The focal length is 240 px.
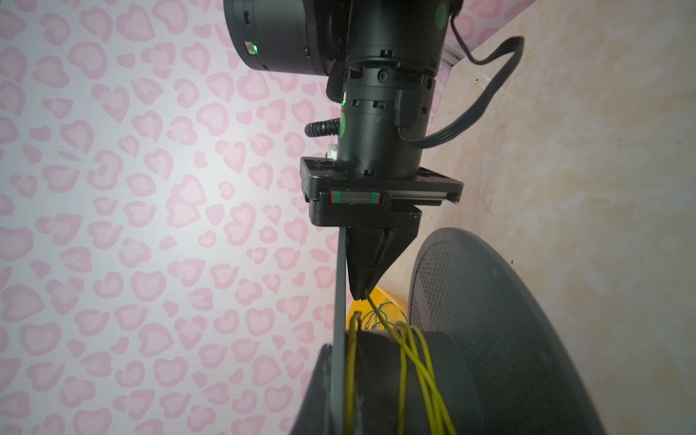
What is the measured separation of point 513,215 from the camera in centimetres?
33.3

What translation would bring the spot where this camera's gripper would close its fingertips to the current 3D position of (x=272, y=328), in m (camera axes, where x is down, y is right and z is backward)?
(0.212, -0.168, -0.525)

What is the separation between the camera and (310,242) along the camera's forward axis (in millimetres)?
632

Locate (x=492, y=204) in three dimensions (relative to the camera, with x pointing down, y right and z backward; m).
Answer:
(-0.018, 0.235, -0.373)

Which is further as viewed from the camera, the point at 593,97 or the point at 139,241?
the point at 139,241

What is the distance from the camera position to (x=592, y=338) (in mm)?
218

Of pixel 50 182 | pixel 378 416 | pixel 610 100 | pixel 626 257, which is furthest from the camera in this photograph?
pixel 50 182

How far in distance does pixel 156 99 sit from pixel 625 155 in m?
0.788

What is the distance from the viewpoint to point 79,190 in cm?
52.9

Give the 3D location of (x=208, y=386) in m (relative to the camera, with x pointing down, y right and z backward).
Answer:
(0.382, -0.316, -0.591)

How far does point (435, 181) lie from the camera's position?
0.152m

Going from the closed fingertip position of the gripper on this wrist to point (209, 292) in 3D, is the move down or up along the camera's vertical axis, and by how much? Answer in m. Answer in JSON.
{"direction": "down", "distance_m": 0.117}

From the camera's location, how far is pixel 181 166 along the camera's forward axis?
56.8cm

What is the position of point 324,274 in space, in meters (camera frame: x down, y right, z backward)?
(0.140, -0.037, -0.642)

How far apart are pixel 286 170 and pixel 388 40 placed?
51.8cm

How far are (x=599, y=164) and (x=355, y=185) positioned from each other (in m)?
0.298

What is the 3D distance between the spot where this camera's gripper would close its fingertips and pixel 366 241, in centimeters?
7.2

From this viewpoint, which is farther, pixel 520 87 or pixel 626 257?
pixel 520 87

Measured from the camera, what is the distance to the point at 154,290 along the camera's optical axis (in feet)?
1.849

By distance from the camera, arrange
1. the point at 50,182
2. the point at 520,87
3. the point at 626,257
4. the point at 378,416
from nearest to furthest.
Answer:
the point at 378,416 → the point at 626,257 → the point at 520,87 → the point at 50,182

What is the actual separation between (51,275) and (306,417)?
0.767 m

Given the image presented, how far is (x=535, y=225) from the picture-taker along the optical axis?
299mm

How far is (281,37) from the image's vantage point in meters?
0.137

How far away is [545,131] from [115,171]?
80.6 centimetres

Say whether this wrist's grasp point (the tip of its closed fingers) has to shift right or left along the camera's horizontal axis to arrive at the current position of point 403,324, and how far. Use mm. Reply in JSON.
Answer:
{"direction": "right", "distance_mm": 30}

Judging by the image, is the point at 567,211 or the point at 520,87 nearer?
the point at 567,211

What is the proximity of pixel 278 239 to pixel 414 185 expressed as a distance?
51.5 cm
